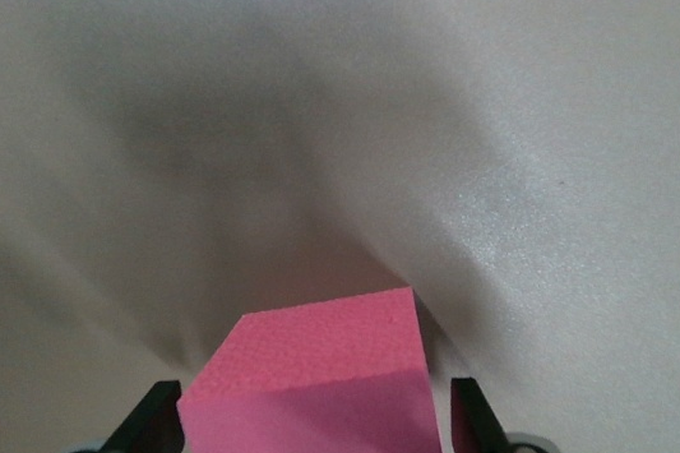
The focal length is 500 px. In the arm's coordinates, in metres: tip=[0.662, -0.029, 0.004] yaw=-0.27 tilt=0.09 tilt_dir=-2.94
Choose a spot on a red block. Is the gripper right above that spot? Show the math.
Red block: at (315, 411)
Where the gripper would land: (317, 388)
Gap right in the image: about 0.007 m
Gap up in the image: about 0.023 m, ignoring height (the point only appears below the landing spot because of the viewpoint)
Image right, in the arm's axes = (cos(yaw), sin(yaw)) = (cos(-0.27), sin(-0.27)) = (0.964, -0.267)
Image up, in the arm's axes = (-sin(yaw), cos(yaw)) = (0.267, 0.964)
Move = gap right * image right + gap up * image up = 0.007 * (0.964, -0.267) + 0.023 * (0.267, 0.964) = (0.013, 0.020) m
Target = tip + move = (0.662, -0.029) + (0.013, 0.020) = (0.675, -0.009) m
Distance to move = sqrt(0.013^2 + 0.020^2) = 0.024 m
Lined up (within 0.02 m)? 0.024 >= 0.02, so no
